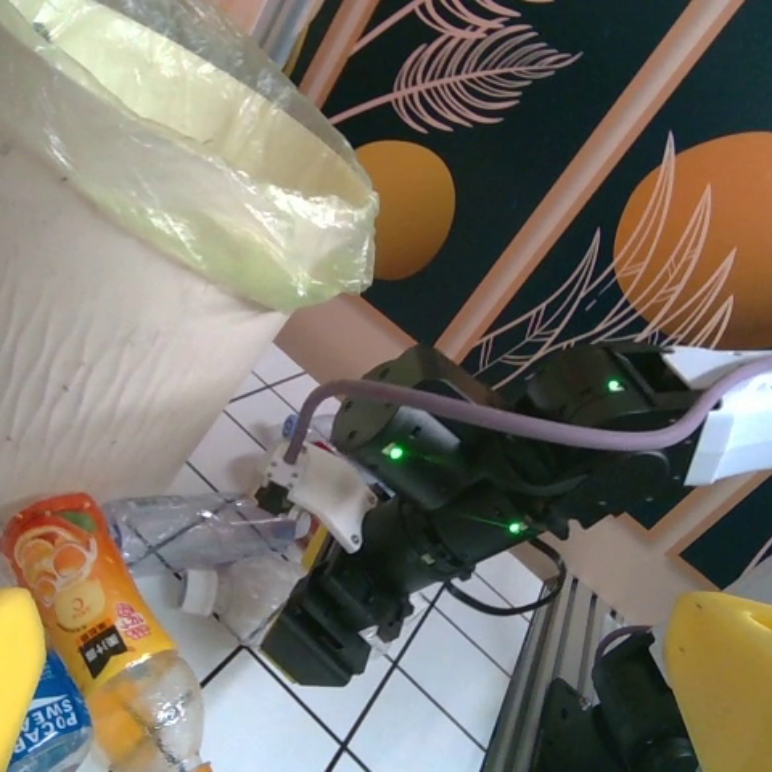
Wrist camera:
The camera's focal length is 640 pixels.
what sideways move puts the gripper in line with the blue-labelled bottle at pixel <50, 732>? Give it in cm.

Left by 14.0 cm.

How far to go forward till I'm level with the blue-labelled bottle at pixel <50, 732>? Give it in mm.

About 124 mm.

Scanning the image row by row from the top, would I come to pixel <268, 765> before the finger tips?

No.

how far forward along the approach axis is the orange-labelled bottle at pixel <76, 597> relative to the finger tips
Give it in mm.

About 204 mm.

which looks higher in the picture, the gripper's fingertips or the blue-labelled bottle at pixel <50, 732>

The gripper's fingertips.

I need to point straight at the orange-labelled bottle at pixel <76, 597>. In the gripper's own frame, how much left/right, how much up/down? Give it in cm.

Left by 15.7 cm, then down by 19.7 cm.

